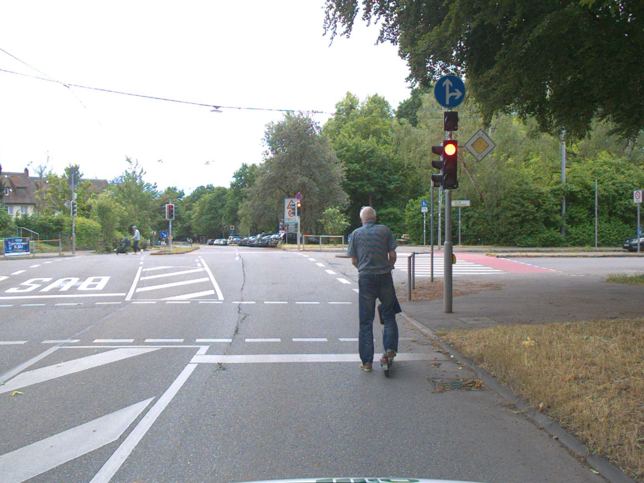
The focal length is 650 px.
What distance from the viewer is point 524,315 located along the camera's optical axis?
1132 cm

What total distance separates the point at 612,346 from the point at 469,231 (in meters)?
37.3

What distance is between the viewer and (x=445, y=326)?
1047 centimetres

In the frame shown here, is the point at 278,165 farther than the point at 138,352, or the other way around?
the point at 278,165

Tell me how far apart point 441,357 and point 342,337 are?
194cm

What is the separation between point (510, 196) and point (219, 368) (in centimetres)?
3753

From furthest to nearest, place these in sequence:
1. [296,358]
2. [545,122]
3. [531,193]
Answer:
[531,193] > [545,122] > [296,358]

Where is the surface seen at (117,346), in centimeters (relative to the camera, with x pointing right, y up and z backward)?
(-273, -134, -874)

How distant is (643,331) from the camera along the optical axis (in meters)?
7.63

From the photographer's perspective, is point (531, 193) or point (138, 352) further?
point (531, 193)

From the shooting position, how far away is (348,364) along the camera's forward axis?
7.66 meters

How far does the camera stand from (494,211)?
1725 inches

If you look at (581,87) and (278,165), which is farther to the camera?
(278,165)

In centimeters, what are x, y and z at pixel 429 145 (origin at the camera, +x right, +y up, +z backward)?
(714, 610, -4302)

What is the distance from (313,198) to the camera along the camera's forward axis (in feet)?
167

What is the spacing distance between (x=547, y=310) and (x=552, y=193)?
32801mm

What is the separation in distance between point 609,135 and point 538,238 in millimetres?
24656

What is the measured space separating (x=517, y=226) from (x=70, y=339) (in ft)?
121

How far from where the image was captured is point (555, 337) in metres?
7.63

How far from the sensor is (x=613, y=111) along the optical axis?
18.3m

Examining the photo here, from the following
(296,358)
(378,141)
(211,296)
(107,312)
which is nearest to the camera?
(296,358)

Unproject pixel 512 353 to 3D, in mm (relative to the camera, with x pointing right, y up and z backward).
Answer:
(2074, -1155, -7035)

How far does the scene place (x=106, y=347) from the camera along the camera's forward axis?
8.68 m
